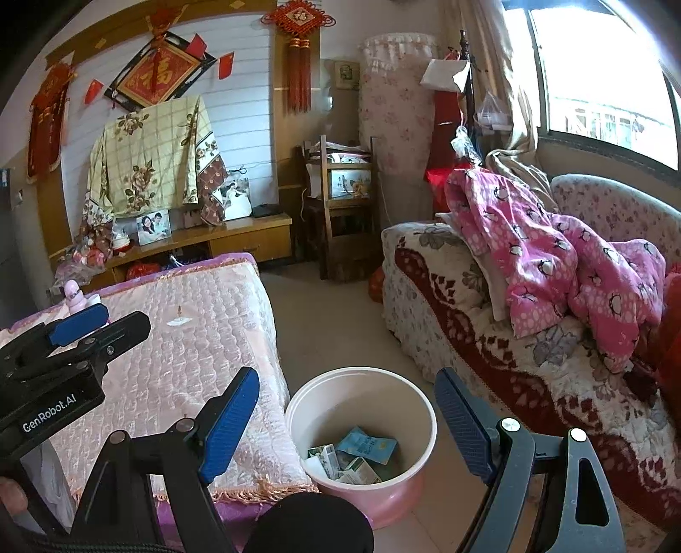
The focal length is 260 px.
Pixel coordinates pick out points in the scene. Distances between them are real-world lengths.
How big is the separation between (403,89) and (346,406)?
5.880ft

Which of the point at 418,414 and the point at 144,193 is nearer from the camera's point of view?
the point at 418,414

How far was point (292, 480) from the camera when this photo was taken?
9.73 inches

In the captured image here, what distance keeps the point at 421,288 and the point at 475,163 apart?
0.799 meters

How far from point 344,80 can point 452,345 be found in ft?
6.752

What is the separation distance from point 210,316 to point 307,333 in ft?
2.328

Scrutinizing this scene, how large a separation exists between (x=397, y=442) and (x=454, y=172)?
74.5 cm

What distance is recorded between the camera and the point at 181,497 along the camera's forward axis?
0.144 ft

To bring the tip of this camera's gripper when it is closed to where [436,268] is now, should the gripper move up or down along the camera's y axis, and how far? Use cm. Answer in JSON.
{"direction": "up", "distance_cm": 13.6}

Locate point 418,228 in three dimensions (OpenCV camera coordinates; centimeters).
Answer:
(25.9, -25.2, 84.9)

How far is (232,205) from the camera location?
64.56 inches

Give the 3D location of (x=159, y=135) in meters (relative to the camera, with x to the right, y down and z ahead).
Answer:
(-1.174, -1.071, 1.115)

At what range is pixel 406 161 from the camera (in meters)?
1.500

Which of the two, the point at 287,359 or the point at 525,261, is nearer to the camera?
the point at 525,261

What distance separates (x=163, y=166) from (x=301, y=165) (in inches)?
39.16

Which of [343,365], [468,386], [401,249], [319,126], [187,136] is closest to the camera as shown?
[468,386]

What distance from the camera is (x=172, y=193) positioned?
4.461 feet

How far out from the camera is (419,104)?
126.8 centimetres

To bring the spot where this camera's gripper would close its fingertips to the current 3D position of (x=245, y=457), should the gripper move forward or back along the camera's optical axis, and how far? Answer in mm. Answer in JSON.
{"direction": "forward", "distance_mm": 136}

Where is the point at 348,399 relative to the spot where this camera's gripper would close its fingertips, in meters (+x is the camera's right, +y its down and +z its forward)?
(0.012, 0.179, 0.422)

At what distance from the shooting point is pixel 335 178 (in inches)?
56.61

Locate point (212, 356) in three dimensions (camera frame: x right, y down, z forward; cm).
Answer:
(-24.0, 10.1, 43.5)

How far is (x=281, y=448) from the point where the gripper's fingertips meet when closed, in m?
0.228

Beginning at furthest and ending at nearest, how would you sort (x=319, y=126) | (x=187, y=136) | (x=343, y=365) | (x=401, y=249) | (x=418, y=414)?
(x=319, y=126) → (x=187, y=136) → (x=343, y=365) → (x=401, y=249) → (x=418, y=414)

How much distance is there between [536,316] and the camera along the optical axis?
488 mm

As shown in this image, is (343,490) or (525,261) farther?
(525,261)

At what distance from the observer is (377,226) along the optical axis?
5.364 ft
